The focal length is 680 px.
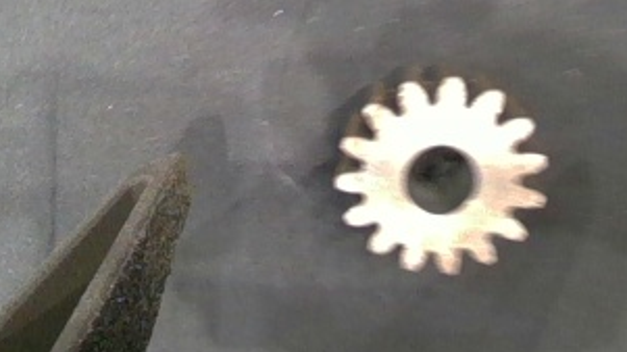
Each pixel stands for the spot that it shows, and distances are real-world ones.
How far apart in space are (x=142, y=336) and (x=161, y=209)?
0.02 m

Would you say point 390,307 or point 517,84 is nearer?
point 517,84

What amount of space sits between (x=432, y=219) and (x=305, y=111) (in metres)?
0.04

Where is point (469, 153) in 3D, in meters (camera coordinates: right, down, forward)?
(0.032, -0.005, 0.136)

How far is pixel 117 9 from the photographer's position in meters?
0.16

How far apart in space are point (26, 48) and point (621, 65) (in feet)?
0.44

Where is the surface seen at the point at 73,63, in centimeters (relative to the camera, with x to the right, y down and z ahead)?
(-5.4, -2.5, 16.2)

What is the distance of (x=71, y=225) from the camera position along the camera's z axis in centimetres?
17.6

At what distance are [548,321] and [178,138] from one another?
10.4cm

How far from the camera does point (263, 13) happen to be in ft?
0.50

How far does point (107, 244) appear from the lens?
4.02 inches

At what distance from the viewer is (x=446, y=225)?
0.463ft

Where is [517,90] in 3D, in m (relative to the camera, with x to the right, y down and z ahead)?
(0.047, -0.019, 0.151)

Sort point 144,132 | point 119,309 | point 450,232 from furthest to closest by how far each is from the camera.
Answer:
1. point 144,132
2. point 450,232
3. point 119,309

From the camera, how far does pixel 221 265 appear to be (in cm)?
17.4

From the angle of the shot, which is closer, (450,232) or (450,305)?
(450,232)

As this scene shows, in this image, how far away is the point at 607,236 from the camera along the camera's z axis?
0.525 feet

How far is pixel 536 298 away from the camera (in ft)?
0.55

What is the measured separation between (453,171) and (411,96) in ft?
0.07

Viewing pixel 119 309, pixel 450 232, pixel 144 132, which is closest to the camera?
pixel 119 309

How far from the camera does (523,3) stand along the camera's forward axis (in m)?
0.14

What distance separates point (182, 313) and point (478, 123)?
0.307 ft

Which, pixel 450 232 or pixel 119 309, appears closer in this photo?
pixel 119 309
